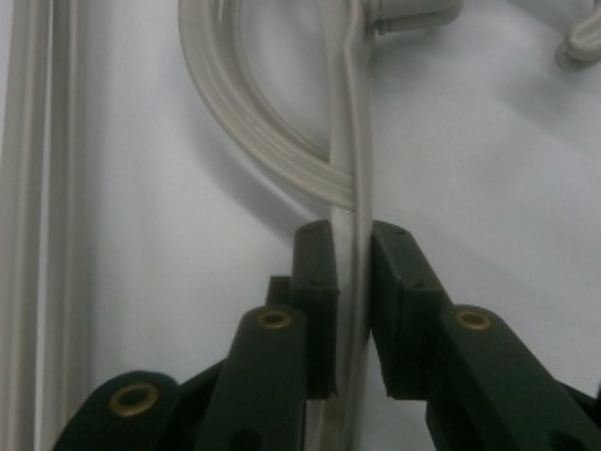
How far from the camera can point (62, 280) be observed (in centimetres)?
10.9

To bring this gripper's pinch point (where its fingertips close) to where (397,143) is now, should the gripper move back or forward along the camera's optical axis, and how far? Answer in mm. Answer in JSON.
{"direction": "forward", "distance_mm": 22}

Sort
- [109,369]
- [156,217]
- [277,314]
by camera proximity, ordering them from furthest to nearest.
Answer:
[156,217] > [109,369] > [277,314]

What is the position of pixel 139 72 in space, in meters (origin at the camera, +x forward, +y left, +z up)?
(0.149, 0.058, 0.056)

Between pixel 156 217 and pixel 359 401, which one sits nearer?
pixel 359 401

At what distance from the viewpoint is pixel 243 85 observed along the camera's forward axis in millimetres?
111

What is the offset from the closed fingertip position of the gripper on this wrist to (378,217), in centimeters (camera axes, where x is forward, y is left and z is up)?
(1.6, -1.3, 0.9)

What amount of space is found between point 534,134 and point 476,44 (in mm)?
38

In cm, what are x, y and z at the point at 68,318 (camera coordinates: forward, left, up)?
(10.4, 5.8, -2.3)

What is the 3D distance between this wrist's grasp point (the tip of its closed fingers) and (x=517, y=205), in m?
0.059

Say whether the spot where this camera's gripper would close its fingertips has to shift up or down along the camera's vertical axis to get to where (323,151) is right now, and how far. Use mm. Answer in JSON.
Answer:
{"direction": "up", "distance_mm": 28}

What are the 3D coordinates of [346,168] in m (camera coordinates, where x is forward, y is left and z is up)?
(0.096, -0.011, 0.013)

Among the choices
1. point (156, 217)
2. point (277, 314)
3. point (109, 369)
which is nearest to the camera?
point (277, 314)

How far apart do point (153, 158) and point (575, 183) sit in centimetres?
13.8

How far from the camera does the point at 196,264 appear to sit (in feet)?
0.423

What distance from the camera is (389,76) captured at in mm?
140

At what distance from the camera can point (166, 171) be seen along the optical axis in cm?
13.8

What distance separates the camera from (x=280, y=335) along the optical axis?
65 millimetres

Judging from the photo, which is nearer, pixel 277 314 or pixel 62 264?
pixel 277 314

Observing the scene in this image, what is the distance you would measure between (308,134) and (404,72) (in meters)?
0.045

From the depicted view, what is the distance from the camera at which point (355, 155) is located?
0.310 ft

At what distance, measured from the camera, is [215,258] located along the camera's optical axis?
0.423 feet

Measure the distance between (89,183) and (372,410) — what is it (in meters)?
0.109

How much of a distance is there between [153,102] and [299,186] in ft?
0.262

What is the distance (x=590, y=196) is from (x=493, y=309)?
1.90 inches

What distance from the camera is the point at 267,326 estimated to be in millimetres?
67

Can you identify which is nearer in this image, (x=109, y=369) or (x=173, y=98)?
(x=109, y=369)
